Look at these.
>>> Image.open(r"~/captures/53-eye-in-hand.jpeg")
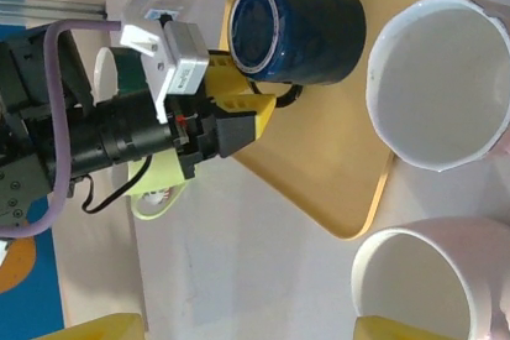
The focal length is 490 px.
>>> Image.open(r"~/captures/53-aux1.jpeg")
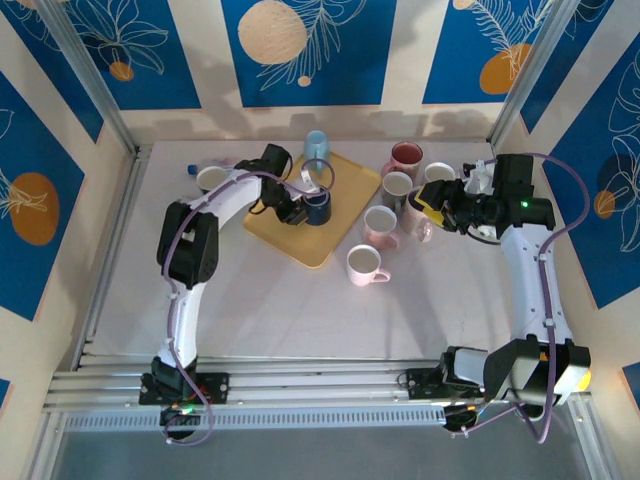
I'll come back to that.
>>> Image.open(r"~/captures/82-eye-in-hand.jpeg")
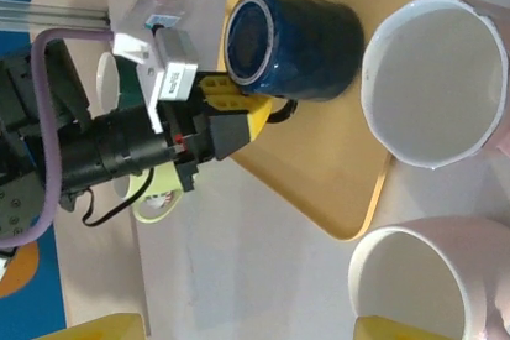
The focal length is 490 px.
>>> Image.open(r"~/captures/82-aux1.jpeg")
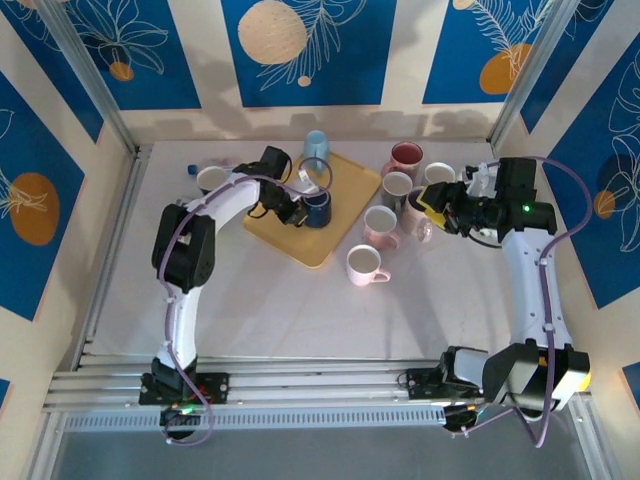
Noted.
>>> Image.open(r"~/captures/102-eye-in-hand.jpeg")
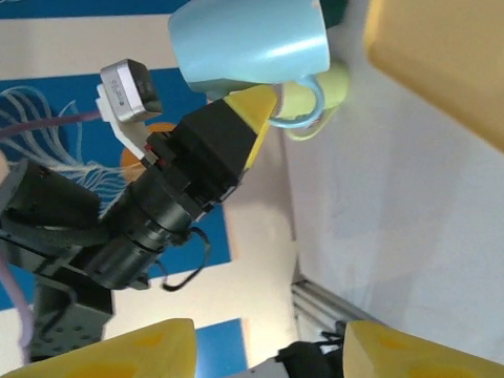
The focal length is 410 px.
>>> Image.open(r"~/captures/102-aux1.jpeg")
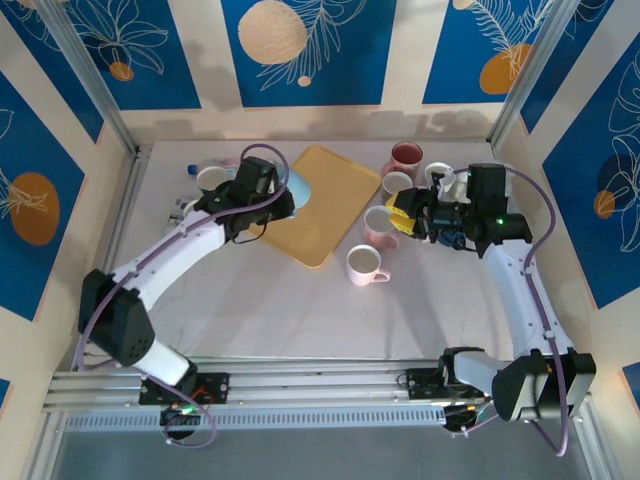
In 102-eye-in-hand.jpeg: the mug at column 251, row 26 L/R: Left.
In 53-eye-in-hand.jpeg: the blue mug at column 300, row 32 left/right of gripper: Right.
